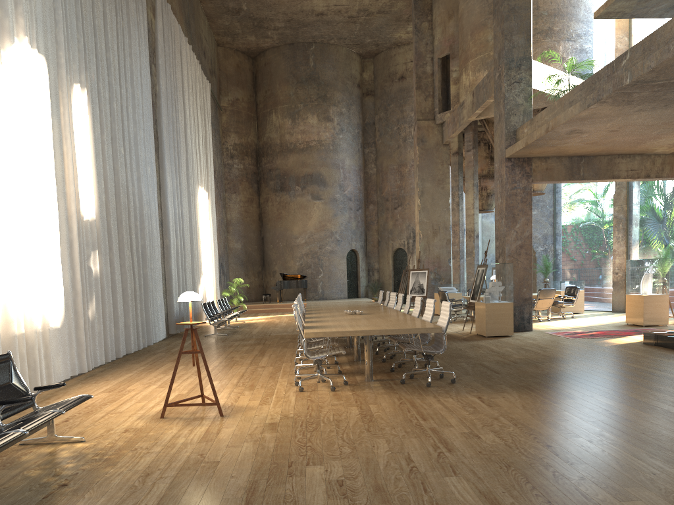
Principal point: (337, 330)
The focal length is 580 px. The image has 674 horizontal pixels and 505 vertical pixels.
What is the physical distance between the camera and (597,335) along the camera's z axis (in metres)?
11.9

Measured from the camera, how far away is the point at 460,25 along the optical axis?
17.1 meters

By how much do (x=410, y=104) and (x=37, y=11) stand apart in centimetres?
2053

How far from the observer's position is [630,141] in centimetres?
1140

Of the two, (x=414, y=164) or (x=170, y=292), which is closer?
(x=170, y=292)

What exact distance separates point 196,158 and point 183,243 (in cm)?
394

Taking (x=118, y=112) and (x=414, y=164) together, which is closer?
(x=118, y=112)

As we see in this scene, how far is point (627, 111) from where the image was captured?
9223mm

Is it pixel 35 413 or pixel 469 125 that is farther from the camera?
pixel 469 125

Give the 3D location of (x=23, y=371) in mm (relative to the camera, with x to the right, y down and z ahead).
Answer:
(-3702, 479, 6827)

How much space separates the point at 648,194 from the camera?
106 feet

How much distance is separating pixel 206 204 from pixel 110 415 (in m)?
14.8

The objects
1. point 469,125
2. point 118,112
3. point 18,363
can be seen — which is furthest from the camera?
point 469,125

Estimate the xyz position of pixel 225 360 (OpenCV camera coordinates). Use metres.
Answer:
(-1.95, 0.51, 10.10)

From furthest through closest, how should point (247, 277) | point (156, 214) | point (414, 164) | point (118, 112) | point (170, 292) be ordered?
point (247, 277)
point (414, 164)
point (170, 292)
point (156, 214)
point (118, 112)

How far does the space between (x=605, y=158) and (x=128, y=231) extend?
33.6 feet

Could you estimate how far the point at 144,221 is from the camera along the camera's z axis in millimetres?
11914

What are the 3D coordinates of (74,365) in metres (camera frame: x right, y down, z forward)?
(-3.77, 0.50, 8.30)

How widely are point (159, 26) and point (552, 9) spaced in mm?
10059

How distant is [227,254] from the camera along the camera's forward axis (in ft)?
84.5

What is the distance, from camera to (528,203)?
42.0ft

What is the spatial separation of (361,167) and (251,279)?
7.37 meters

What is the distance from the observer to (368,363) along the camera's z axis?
298 inches
